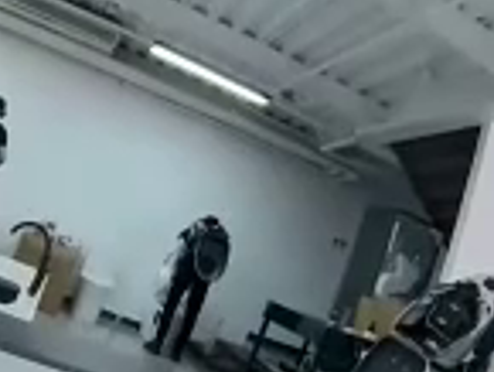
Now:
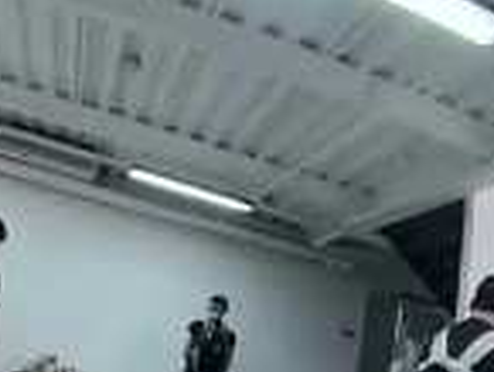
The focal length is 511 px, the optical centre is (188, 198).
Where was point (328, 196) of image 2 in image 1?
[346, 102]
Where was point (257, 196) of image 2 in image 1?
[275, 91]
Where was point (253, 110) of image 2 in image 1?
[288, 1]
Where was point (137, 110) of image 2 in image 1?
out of view
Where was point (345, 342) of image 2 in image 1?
[336, 250]
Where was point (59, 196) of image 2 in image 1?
[75, 65]
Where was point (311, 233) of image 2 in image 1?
[321, 137]
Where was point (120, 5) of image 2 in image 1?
out of view
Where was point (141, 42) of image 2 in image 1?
out of view
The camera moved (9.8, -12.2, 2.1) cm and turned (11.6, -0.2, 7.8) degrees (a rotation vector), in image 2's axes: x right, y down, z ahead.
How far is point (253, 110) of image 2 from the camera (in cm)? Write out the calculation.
Match in image 1: (288, 1)
Lens distortion: too large to triangulate
Depth by eye ≈ 373.6 cm
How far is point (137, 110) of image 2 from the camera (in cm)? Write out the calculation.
Match in image 1: out of view, so can't triangulate
Depth by eye ≈ 418.0 cm
